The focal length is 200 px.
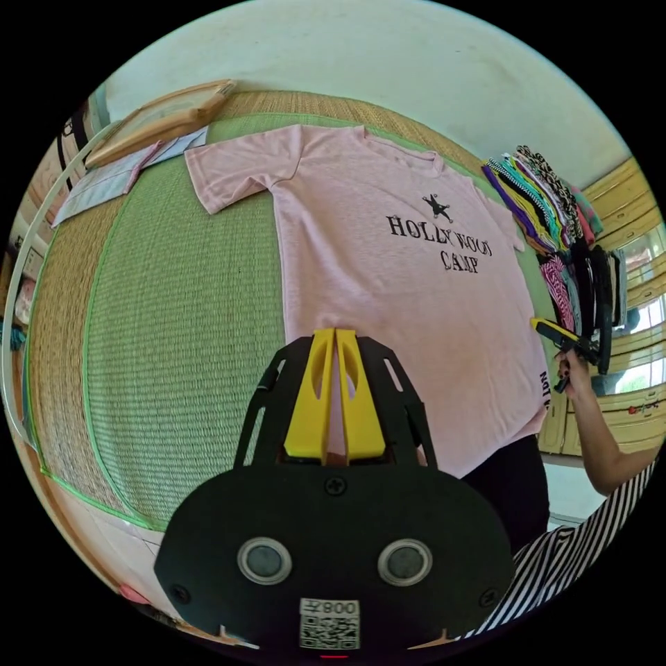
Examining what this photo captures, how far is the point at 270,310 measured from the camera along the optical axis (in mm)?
223

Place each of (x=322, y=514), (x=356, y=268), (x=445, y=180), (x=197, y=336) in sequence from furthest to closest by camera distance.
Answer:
(x=445, y=180) → (x=356, y=268) → (x=197, y=336) → (x=322, y=514)

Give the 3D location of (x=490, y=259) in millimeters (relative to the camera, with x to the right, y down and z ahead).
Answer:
(386, -200, 368)

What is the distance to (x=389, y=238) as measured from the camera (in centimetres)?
28.2

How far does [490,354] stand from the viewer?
1.013ft

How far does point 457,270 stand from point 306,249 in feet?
0.938

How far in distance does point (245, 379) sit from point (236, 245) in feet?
0.563

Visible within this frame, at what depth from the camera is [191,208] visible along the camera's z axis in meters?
0.208

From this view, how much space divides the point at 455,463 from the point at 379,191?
50.6 centimetres

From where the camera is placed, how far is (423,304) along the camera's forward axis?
0.906 feet

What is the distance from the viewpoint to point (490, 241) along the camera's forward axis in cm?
38.7

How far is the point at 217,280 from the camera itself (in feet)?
0.687

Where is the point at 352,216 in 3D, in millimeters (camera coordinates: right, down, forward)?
(28, -196, 271)

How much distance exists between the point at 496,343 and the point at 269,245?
448 mm

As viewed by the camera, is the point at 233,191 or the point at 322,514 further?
the point at 233,191

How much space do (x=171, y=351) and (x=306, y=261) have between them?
20.0 centimetres

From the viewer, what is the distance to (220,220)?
0.218 meters

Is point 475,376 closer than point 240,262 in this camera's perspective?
No

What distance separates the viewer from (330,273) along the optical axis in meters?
0.242

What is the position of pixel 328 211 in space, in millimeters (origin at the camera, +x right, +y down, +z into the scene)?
(-10, -195, 260)

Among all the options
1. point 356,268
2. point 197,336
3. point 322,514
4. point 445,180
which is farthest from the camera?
point 445,180

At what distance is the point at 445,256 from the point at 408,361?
0.743 ft
